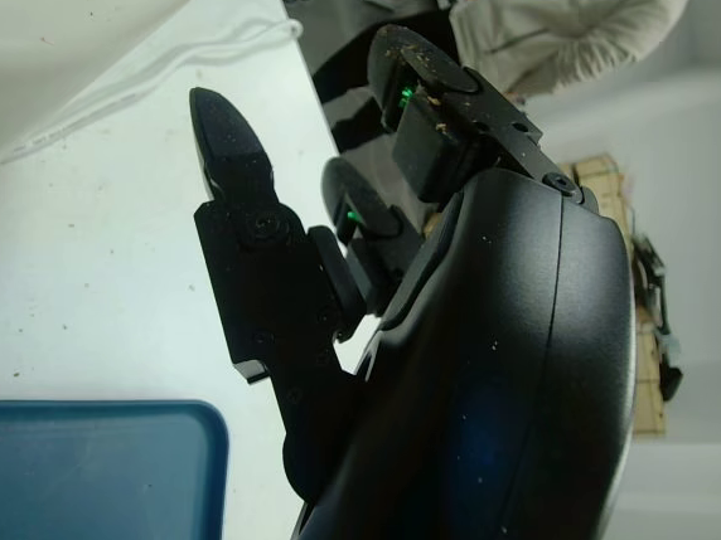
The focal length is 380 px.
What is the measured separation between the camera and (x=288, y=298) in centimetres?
7.7

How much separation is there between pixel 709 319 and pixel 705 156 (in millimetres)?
1249

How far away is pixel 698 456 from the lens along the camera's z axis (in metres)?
3.046

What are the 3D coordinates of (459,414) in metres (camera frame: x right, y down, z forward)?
(0.014, 0.021, 0.055)

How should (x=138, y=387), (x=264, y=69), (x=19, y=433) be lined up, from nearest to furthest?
(x=19, y=433), (x=138, y=387), (x=264, y=69)

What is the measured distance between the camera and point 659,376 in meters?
3.000

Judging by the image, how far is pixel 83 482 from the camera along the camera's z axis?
19.6cm

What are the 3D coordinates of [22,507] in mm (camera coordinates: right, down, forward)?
(-155, 109, 172)

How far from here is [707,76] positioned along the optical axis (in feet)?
8.728

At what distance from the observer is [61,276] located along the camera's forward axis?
0.205m

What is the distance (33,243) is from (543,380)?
0.243 metres

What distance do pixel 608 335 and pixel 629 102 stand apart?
3.752 m

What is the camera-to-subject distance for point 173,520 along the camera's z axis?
0.233m

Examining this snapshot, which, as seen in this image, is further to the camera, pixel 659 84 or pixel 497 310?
pixel 659 84

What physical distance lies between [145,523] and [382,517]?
234 millimetres

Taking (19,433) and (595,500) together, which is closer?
(595,500)

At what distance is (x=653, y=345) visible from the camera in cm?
296.9

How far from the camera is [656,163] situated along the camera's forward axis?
2.865 m

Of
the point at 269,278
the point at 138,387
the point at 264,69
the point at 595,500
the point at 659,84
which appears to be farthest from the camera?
the point at 659,84

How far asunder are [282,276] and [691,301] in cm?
386.1

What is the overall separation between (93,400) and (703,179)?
3.811 metres

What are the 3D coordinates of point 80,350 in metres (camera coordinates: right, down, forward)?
(-0.152, 0.044, 0.207)
